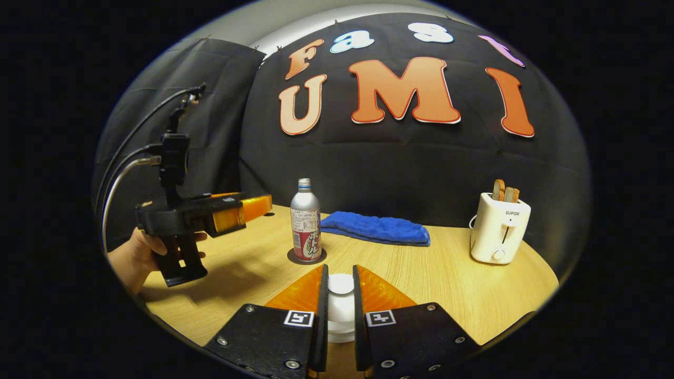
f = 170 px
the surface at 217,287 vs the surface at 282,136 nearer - the surface at 217,287
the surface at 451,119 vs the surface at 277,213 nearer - the surface at 451,119
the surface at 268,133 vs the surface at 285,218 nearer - the surface at 285,218
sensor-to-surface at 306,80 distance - 63 cm
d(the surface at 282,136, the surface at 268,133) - 12 cm
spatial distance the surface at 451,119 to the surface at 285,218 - 72 cm
